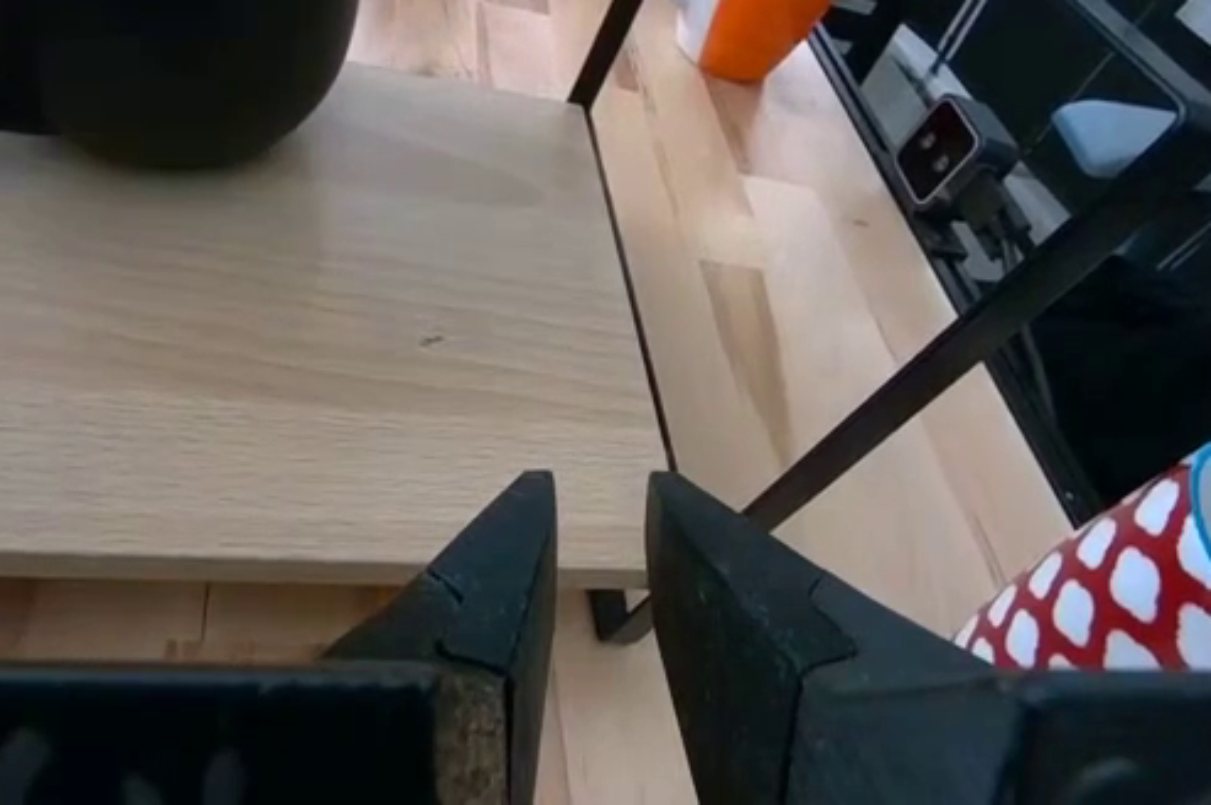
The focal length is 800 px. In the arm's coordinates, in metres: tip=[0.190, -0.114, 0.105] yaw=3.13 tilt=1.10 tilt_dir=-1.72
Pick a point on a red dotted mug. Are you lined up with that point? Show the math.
Red dotted mug: pixel (1148, 585)
Spot straight below the gripper: (491, 697)
Gap right in the image ≈ 0.130 m
Gap up in the image ≈ 0.019 m
Image right, in the arm's axes = (cos(yaw), sin(yaw)) = (cos(3.13), sin(3.13)) = (-1.000, 0.012)
Image up, in the arm's axes = (-sin(yaw), cos(yaw)) = (-0.012, -1.000)
Move = gap right * image right + gap up * image up = 0.130 * (-1.000, 0.012) + 0.019 * (-0.012, -1.000) = (-0.130, -0.017) m
New position = tip + move = (0.190, -0.114) + (-0.130, -0.017) = (0.060, -0.131) m
Distance to move = sqrt((-0.130)^2 + (-0.017)^2) = 0.131 m
Lined up (within 0.02 m)? 0.131 >= 0.02, so no
